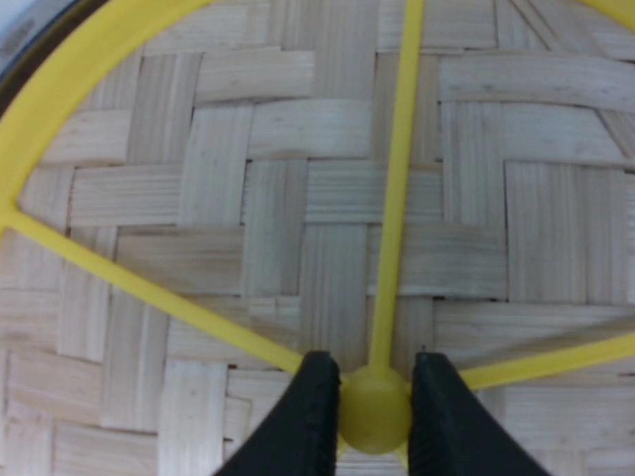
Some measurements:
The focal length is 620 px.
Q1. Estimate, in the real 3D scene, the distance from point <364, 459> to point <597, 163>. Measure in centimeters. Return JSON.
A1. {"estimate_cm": 7.3}

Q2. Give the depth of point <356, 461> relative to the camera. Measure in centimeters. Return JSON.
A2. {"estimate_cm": 11.8}

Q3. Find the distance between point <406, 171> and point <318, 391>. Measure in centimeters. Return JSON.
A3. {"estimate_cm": 5.1}

